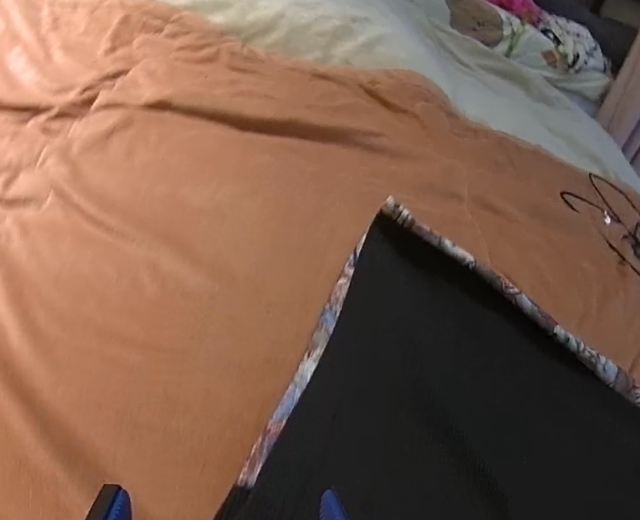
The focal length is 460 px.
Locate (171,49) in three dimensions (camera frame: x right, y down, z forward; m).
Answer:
(-0.174, -0.287, 0.540)

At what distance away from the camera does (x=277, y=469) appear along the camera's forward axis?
0.697ft

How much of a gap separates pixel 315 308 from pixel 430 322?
8.1 centimetres

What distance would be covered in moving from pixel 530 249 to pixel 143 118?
38.6cm

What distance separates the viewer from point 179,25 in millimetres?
556

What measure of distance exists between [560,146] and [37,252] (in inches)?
33.85

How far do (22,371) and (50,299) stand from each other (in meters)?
0.055

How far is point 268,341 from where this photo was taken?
10.72 inches

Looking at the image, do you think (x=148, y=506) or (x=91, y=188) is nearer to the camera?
(x=148, y=506)

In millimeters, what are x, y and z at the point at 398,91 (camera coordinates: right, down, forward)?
(111, -227, 584)

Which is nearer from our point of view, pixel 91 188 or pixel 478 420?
pixel 478 420

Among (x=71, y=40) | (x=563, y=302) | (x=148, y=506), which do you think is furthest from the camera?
(x=71, y=40)

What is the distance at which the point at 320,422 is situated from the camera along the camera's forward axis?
0.787 feet

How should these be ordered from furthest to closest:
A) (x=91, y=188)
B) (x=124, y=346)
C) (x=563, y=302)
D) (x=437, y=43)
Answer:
(x=437, y=43)
(x=563, y=302)
(x=91, y=188)
(x=124, y=346)

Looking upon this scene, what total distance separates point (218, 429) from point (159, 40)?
1.717 ft

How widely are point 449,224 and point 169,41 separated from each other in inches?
16.57

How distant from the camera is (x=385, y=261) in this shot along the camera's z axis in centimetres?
33.7

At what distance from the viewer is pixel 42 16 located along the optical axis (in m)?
0.488

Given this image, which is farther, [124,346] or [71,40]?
[71,40]

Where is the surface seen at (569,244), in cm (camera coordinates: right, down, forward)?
(28.7, -3.3, 47.1)

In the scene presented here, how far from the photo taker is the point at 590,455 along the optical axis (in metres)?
0.268

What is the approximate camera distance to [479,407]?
272 mm

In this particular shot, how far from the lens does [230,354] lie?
0.257 meters
